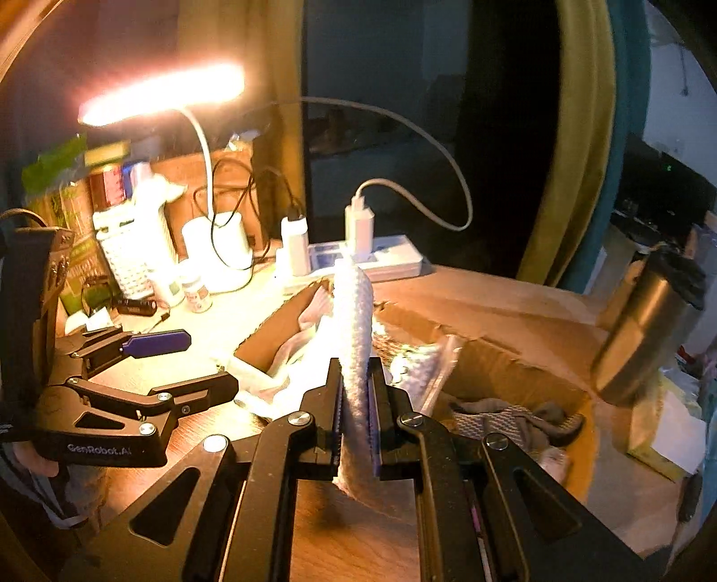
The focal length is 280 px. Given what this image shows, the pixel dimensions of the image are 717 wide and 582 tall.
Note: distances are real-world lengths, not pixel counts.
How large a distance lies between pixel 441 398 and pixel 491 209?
65.3cm

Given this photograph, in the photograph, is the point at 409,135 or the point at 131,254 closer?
the point at 131,254

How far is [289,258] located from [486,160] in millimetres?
610

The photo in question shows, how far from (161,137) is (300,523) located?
0.634 metres

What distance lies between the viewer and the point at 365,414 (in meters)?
0.099

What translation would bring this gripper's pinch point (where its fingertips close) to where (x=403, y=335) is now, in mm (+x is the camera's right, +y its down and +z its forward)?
(36, -5, 75)

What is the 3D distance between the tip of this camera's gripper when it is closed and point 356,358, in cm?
2.1

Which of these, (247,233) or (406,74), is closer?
(247,233)

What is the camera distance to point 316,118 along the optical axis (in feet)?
1.376

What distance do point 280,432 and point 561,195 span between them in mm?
828

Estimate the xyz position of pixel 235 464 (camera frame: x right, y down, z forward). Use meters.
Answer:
(-0.033, 0.048, 0.062)

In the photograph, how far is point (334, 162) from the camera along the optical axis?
533 mm

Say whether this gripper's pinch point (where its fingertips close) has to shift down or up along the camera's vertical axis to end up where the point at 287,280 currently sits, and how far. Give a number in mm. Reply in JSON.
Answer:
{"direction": "up", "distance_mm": 52}

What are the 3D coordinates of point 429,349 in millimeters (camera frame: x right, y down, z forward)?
(54, 40, 188)

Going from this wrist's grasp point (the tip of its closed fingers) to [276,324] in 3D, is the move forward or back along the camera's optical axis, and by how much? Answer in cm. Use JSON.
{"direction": "forward", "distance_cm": 9.3}

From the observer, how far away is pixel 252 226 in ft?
1.278

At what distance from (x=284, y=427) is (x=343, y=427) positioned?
0.032 m

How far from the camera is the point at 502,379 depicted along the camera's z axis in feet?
0.615

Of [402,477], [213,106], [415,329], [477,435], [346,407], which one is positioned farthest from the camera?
[213,106]

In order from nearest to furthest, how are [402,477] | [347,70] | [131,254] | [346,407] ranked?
[402,477] → [346,407] → [131,254] → [347,70]

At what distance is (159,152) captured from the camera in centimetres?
39.4

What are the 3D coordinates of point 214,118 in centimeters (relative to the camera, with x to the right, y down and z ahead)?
(-23.4, -29.4, 35.3)

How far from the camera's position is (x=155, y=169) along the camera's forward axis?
0.939ft

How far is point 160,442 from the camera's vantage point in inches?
3.23

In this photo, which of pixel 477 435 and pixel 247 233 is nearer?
pixel 477 435

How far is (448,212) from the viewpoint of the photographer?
0.656m

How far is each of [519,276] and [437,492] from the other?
0.903 meters
